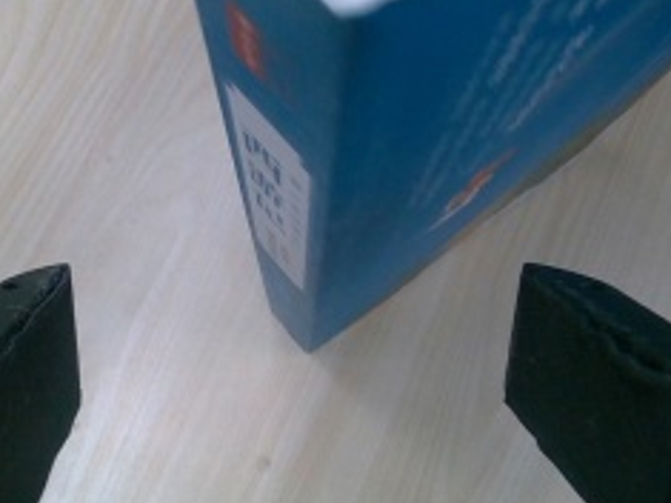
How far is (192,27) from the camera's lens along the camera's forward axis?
0.324 m

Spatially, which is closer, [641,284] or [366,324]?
[366,324]

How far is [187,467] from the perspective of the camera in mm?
264

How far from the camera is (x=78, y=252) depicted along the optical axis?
282 mm

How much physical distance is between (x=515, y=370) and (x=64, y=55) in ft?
0.964

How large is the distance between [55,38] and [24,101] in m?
0.039

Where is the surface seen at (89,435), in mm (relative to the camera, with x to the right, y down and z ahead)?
(-109, 82, 261)

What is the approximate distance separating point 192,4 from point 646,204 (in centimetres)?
25.1

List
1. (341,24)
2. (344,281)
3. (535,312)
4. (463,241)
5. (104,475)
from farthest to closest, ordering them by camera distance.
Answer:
1. (463,241)
2. (104,475)
3. (344,281)
4. (535,312)
5. (341,24)

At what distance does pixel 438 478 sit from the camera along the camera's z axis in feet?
0.915

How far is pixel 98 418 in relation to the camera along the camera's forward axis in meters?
0.264

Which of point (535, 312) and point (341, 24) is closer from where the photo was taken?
point (341, 24)

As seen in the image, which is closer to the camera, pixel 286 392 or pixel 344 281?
pixel 344 281

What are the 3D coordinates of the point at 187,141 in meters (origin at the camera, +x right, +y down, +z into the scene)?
(-0.075, -0.055, 0.306)

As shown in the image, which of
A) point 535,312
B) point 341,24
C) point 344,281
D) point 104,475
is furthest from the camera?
point 104,475

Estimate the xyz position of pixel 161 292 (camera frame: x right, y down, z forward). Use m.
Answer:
(-0.082, 0.019, 0.283)

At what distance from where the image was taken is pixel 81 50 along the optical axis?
31.2cm

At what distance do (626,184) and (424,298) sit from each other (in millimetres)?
118

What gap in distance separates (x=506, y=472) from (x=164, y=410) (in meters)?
0.153

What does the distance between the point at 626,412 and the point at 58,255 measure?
26.2 centimetres

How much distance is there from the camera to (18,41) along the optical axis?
0.309 meters

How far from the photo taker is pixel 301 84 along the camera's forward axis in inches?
3.11

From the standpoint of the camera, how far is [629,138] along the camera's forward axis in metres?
0.337
